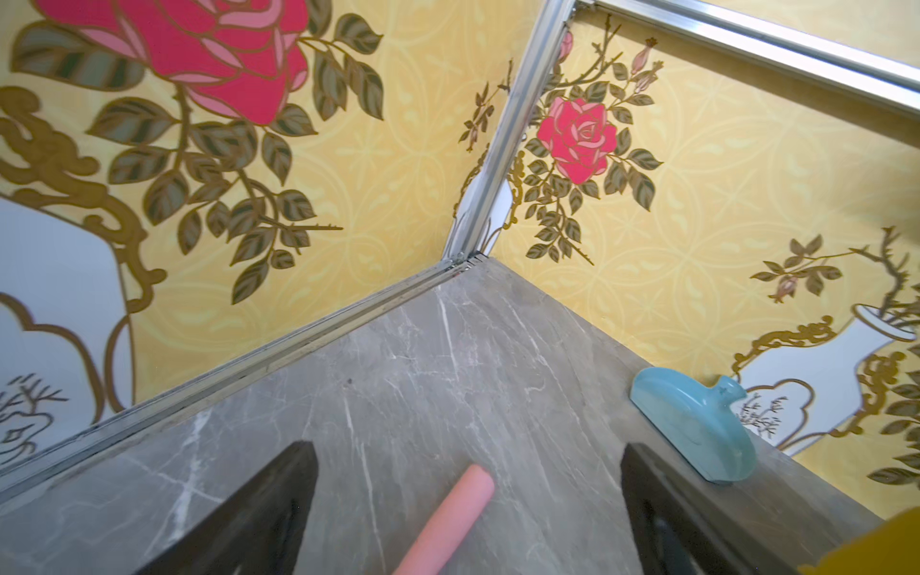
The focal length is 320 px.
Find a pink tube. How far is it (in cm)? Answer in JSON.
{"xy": [448, 523], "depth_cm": 20.5}
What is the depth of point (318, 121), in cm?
26.6
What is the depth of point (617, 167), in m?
0.49
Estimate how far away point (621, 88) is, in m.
0.46
